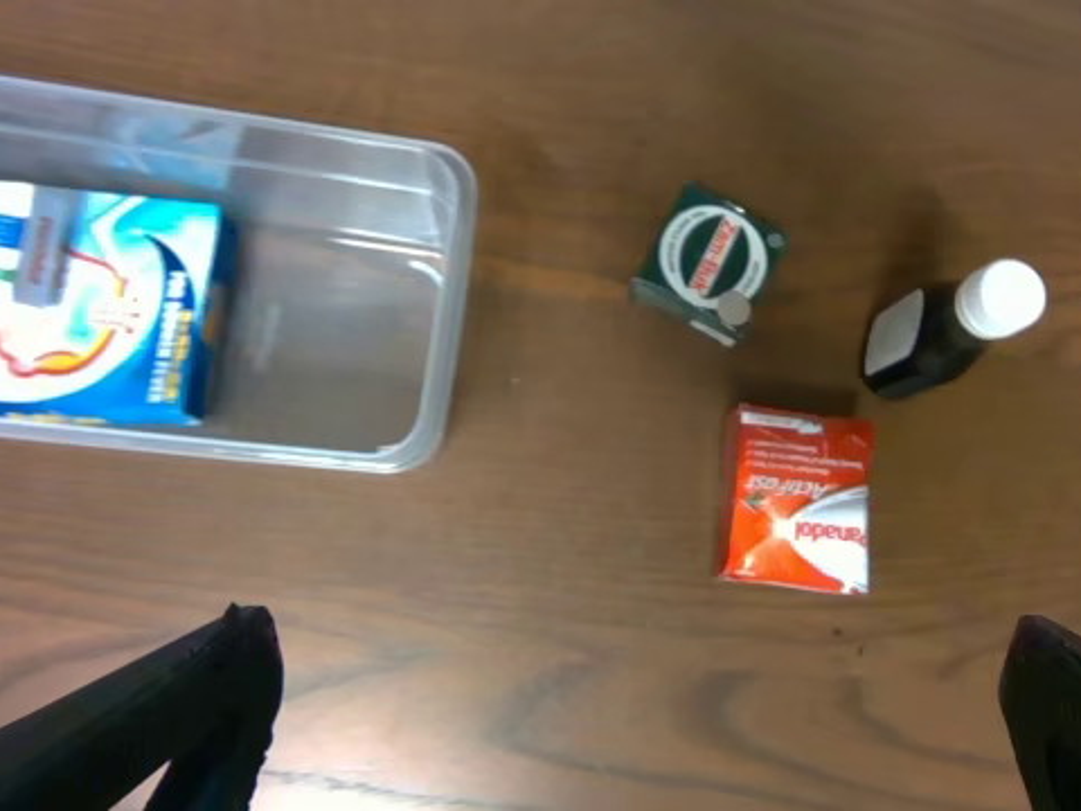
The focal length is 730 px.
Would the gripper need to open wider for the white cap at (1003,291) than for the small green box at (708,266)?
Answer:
No.
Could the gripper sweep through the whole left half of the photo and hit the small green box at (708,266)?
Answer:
No.
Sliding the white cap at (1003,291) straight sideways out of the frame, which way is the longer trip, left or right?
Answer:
Left.
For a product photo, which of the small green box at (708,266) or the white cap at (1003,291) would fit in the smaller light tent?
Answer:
The white cap.
